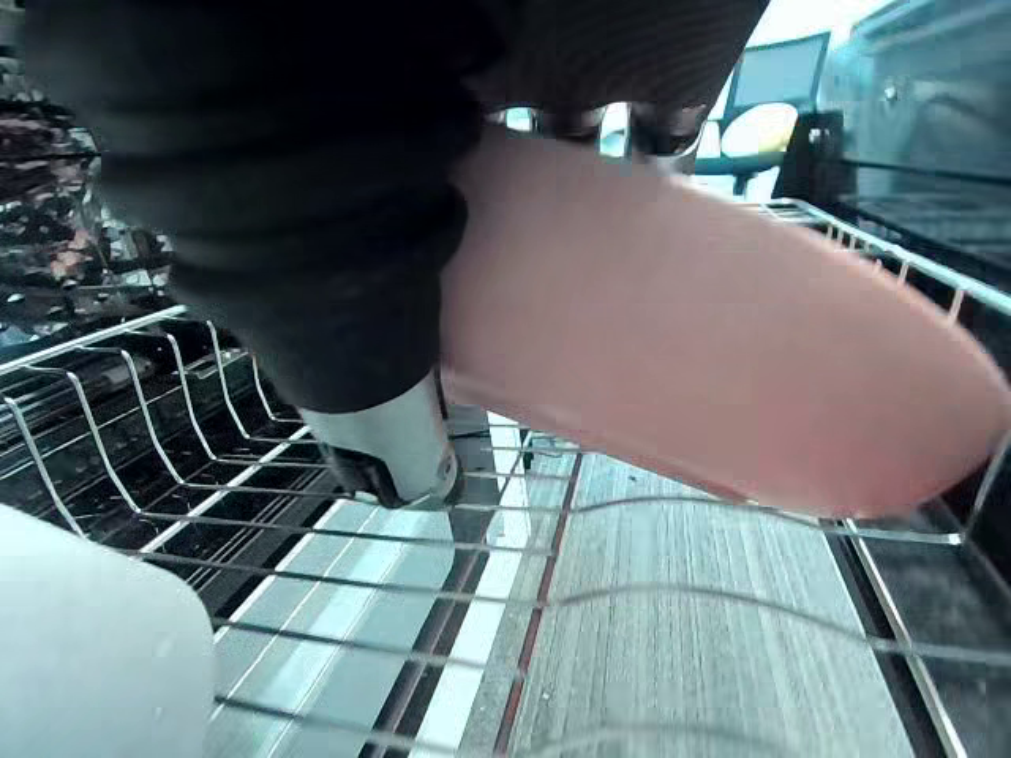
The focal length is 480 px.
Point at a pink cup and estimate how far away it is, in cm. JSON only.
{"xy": [711, 348], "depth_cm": 7.1}
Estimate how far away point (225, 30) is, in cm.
3.7
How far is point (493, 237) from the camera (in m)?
0.066
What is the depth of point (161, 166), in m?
0.042
